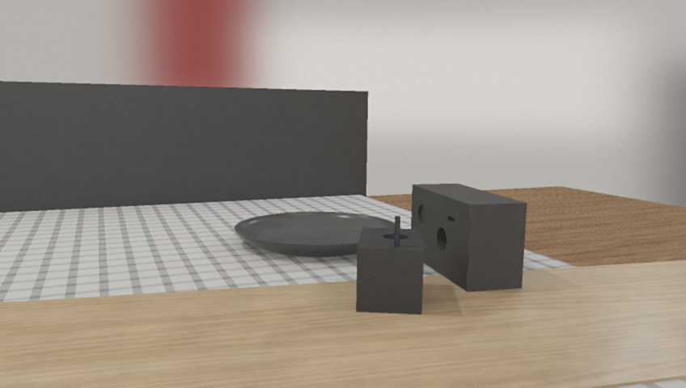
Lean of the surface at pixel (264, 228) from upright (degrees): 61°
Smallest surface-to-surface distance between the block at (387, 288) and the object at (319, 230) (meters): 0.07 metres
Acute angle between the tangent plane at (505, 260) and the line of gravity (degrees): 0°
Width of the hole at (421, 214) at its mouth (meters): 0.02 metres
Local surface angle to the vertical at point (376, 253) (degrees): 0°
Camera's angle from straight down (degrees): 82°
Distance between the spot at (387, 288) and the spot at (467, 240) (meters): 0.09 metres
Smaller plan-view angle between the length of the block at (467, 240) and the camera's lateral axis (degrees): 76°
